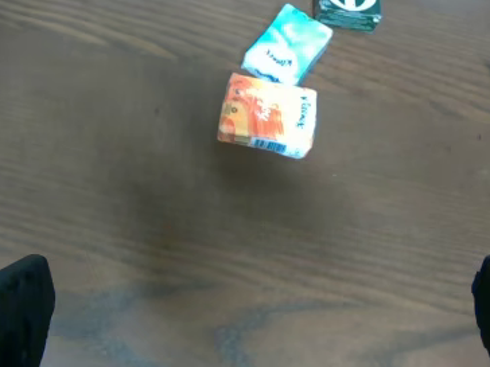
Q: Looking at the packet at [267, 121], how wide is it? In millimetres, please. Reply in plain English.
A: The packet at [267, 121] is roughly 75mm across.
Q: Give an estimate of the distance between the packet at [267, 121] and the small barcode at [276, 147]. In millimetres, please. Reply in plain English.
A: The real-world distance between the packet at [267, 121] and the small barcode at [276, 147] is approximately 22mm.
